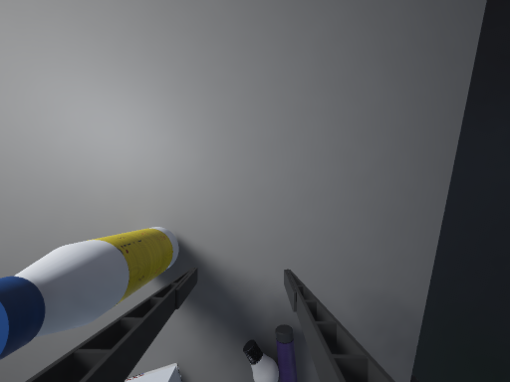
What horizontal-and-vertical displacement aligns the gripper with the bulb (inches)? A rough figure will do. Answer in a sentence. It needs 1 inch to the right and 4 inches down.
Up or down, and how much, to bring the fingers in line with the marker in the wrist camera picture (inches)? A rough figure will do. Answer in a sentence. Jog 3 inches down.
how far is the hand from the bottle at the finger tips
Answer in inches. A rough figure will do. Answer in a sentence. I estimate 4 inches.
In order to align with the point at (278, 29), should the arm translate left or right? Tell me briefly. Right.
